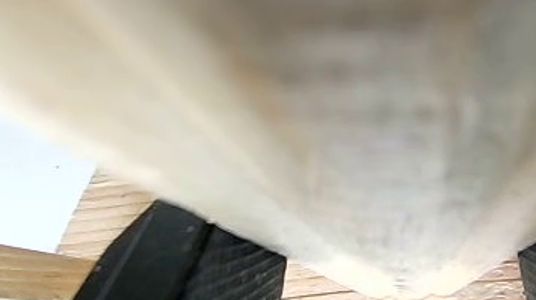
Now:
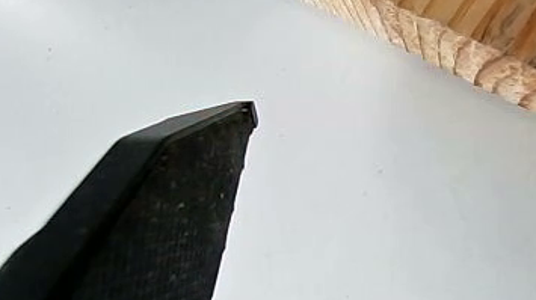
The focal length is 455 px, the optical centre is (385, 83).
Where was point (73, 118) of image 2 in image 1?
out of view
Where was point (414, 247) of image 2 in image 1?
out of view
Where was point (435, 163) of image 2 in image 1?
out of view
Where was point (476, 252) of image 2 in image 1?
out of view
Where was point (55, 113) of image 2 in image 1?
out of view
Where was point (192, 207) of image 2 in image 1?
on the gripper
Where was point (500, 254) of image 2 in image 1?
out of view
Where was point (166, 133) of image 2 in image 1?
on the gripper
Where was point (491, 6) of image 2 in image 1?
out of view
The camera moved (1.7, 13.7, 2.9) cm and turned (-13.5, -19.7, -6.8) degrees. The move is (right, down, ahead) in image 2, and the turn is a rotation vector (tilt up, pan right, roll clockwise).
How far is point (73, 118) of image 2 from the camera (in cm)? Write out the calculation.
In image 1: out of view, so can't triangulate
Depth ~ 19.1 cm
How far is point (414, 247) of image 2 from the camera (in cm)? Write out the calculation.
In image 1: out of view, so can't triangulate
Depth ~ 11.6 cm
